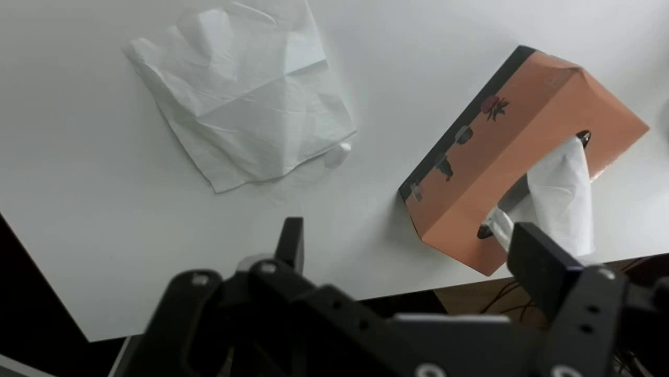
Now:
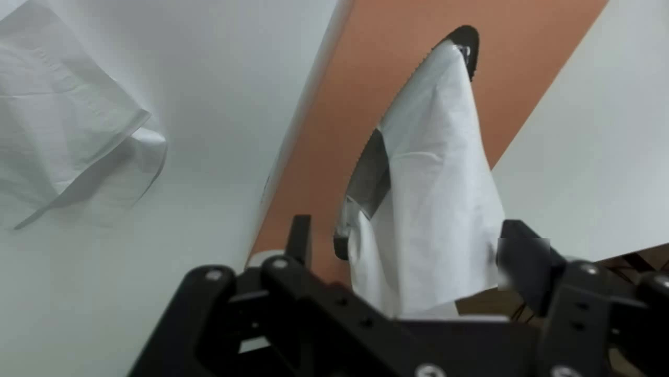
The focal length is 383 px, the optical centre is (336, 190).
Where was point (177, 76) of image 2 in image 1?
[373, 111]
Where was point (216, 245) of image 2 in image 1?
[350, 223]
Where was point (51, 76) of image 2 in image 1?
[309, 102]
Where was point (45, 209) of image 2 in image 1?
[247, 182]
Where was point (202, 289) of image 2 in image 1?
on the gripper
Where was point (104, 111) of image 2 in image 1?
[332, 127]
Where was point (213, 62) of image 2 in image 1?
[398, 106]
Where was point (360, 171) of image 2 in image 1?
[509, 191]
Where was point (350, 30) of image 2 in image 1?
[534, 123]
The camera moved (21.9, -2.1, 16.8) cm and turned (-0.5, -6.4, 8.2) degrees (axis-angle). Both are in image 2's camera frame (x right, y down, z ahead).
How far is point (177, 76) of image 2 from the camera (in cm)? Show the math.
Match in image 1: (373, 111)
Lens distortion: small
Corrected for the turn = (373, 111) rotated by (0.5, 6.4, -8.2) degrees = (405, 99)
Parallax in x = 405 − 177 = 228 px
Pixels from centre = 405 − 336 = 69 px
Depth = (focal length × move right − pixels from centre × move ahead) / parallax = (383 × 21.9 − 69 × 16.8) / 228 = (8387.7 − 1159.2) / 228 = 7228.5 / 228 = 31.7 cm
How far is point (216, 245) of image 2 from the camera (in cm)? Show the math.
Match in image 1: (350, 223)
Lens distortion: small
Corrected for the turn = (350, 223) rotated by (0.5, 6.4, -8.2) degrees = (397, 215)
Parallax in x = 397 − 216 = 181 px
Pixels from centre = 397 − 336 = 61 px
Depth = (focal length × move right − pixels from centre × move ahead) / parallax = (383 × 21.9 − 61 × 16.8) / 181 = (8387.7 − 1024.8) / 181 = 7362.9 / 181 = 40.7 cm
